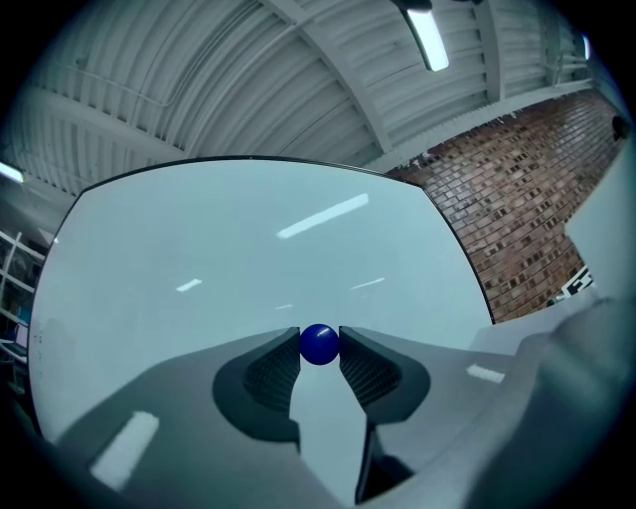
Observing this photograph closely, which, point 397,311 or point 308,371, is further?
point 397,311

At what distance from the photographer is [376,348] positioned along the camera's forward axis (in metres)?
0.070

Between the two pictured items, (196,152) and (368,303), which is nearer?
(368,303)

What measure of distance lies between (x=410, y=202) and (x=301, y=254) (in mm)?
350

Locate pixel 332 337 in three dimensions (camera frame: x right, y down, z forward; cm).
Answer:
(1.0, 6.3, 10.4)

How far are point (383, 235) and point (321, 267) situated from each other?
146 mm

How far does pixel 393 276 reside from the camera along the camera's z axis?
0.236m

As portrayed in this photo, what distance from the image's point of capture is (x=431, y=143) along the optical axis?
3.960 feet

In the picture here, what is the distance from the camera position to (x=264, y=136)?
139.1cm

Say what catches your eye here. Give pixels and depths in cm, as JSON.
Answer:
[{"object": "blue ball", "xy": [319, 344], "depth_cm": 10.1}]

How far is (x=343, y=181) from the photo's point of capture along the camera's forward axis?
330mm

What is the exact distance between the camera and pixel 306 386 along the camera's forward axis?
5.48 inches

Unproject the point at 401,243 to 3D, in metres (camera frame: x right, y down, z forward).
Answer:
(0.167, -0.022, 0.279)

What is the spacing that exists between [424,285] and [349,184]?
0.889ft

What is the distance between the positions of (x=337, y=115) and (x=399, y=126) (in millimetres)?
794

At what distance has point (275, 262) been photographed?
204 millimetres

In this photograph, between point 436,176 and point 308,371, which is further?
point 436,176

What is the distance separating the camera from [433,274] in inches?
10.31
